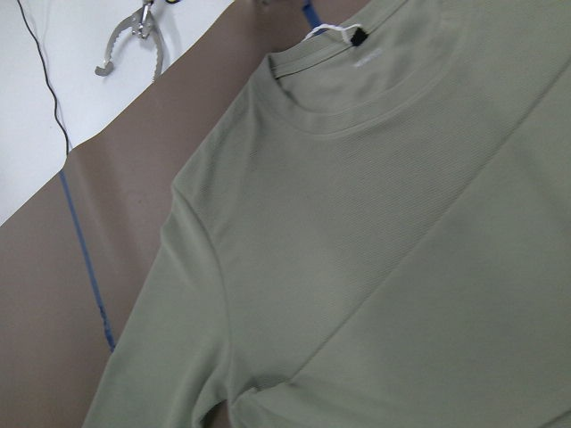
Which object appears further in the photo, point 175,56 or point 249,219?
point 175,56

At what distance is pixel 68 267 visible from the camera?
561 mm

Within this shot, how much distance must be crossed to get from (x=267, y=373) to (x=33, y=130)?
0.691 m

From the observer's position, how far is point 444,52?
327 millimetres

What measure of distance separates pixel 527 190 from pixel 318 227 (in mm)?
168

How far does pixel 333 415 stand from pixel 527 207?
230 millimetres

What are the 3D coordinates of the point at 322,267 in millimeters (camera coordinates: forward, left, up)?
(373, -32, -49)

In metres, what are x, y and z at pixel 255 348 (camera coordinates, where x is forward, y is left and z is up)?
(0.407, 0.031, -0.134)

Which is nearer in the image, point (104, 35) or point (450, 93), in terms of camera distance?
point (450, 93)

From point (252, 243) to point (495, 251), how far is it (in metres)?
0.218

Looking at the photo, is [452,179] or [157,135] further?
[157,135]

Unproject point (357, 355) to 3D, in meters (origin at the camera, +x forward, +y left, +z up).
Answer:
(0.352, -0.060, -0.122)

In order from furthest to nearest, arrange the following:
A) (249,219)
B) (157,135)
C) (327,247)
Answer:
(157,135) > (249,219) > (327,247)

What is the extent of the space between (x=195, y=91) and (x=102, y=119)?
1.044 feet

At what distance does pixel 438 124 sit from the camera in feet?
1.073

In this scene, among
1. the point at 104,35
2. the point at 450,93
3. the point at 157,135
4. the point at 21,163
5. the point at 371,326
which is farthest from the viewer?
the point at 21,163

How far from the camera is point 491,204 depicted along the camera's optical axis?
305 millimetres

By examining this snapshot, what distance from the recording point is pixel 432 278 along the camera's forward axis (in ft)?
1.064

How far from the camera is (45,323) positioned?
58.5 cm

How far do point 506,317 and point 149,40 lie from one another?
0.614 meters

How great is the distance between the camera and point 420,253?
32.9cm

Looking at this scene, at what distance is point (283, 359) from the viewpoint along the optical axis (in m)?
0.391

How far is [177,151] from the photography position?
1.531ft
